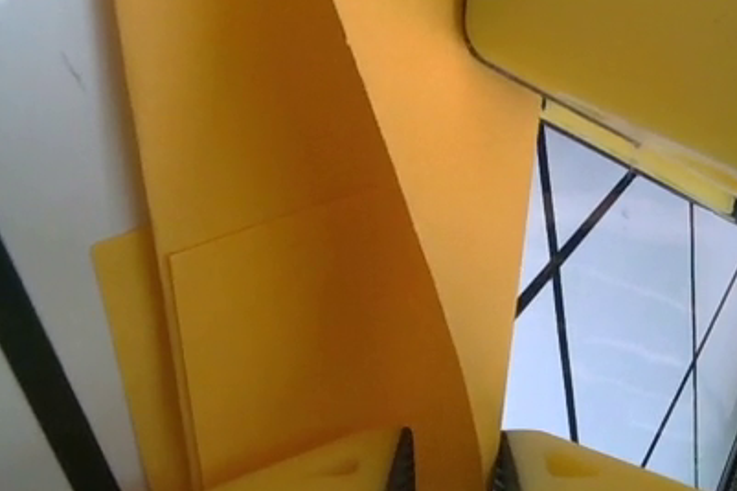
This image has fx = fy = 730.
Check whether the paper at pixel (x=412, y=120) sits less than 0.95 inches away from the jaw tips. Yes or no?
No
